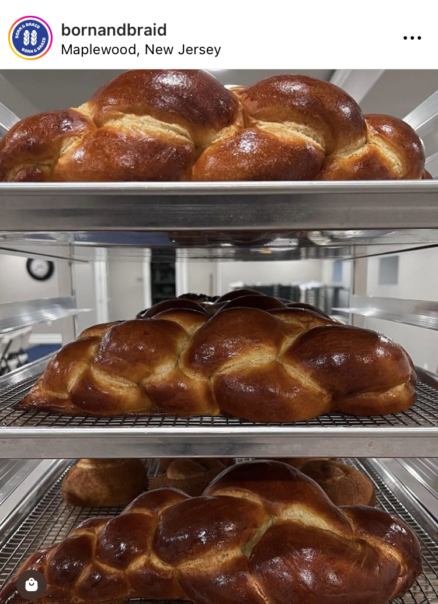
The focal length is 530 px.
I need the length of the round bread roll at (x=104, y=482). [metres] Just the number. 0.110
